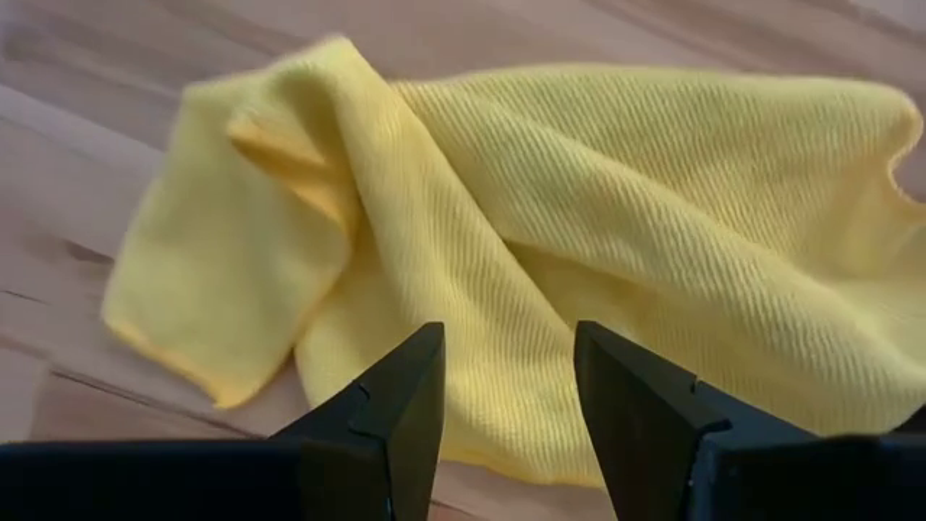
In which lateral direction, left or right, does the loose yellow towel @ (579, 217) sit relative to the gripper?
right

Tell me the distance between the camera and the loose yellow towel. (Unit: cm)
14.1 centimeters

